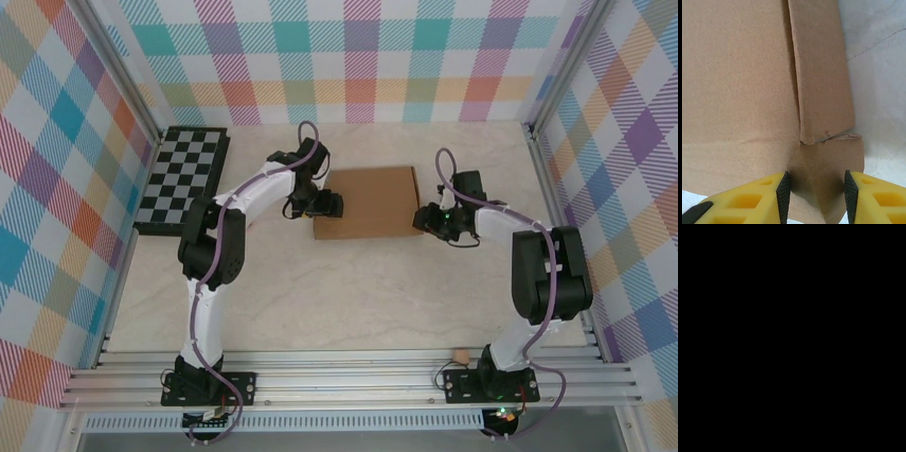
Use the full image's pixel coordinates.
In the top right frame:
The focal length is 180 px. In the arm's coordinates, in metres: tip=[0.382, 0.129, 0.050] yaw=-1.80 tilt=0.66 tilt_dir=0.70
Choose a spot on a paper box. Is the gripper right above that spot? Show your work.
Paper box: at (732, 84)
Going straight down, the gripper lands at: (816, 181)
Error right in the picture ~ -0.056 m
Error up in the picture ~ 0.052 m
Picture right, in the arm's axes = (cos(yaw), sin(yaw)) = (cos(-1.80), sin(-1.80)) = (-0.227, -0.974)
Picture up, in the arm's axes = (-sin(yaw), cos(yaw)) = (0.974, -0.227)
Move = error right * picture right + error up * picture up = -0.056 * (-0.227, -0.974) + 0.052 * (0.974, -0.227) = (0.063, 0.043) m
New position = tip + move = (0.382, 0.129) + (0.063, 0.043) = (0.445, 0.172) m
Distance to move = sqrt(0.063**2 + 0.043**2) = 0.076 m
Lined up (within 0.02 m)? 0.076 >= 0.02, so no
